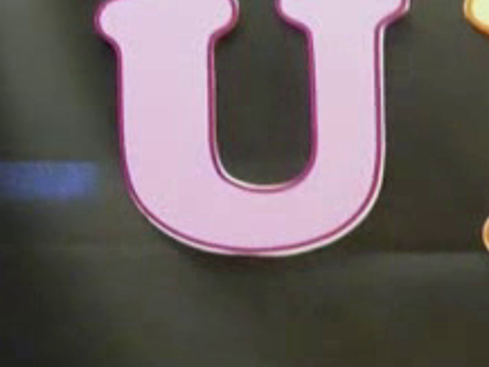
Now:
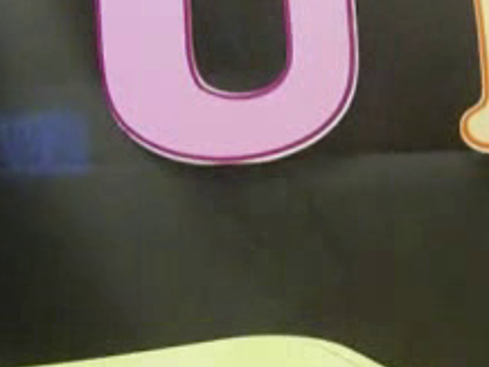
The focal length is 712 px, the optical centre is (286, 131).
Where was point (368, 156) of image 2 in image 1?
[389, 255]
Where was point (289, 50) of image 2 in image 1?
[315, 146]
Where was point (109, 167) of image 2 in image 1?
[128, 247]
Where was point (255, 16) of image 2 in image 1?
[281, 109]
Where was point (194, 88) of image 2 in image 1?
[217, 179]
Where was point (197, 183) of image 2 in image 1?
[216, 273]
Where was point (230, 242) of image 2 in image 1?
[246, 332]
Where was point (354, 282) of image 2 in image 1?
out of view
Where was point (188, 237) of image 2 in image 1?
[203, 325]
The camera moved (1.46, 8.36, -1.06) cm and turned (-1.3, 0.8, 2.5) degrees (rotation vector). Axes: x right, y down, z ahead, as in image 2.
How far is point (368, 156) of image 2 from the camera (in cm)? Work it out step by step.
Match in image 1: (389, 255)
Lens distortion: too large to triangulate
Depth: about 65.3 cm
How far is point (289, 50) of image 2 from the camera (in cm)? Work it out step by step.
Match in image 1: (315, 146)
Lens distortion: too large to triangulate
Depth: about 65.1 cm
